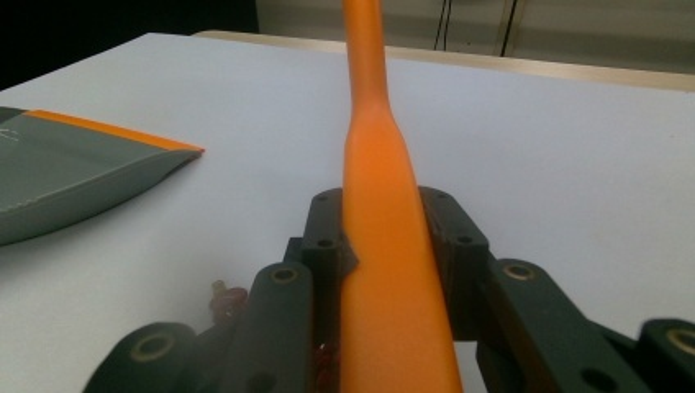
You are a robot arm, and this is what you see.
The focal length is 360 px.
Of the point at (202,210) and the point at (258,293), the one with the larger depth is the point at (202,210).
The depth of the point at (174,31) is 38 inches.
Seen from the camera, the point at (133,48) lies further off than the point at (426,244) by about 14 inches.
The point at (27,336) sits 6 inches from the camera.
